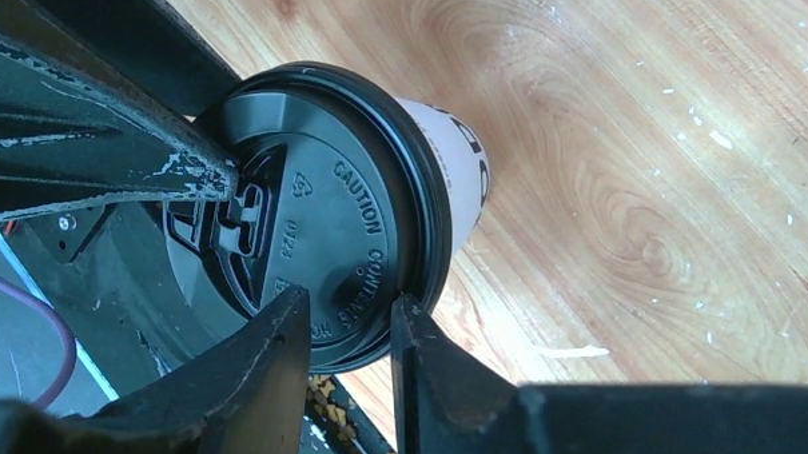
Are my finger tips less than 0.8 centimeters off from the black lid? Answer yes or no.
No.
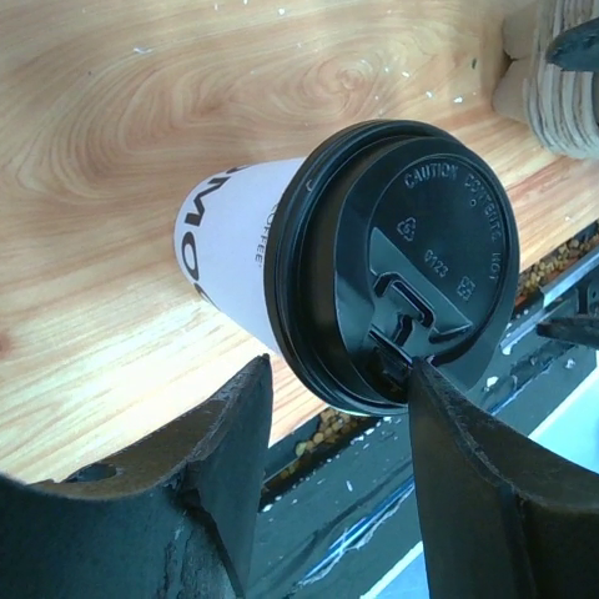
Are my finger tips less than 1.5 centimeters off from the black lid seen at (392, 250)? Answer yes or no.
No.
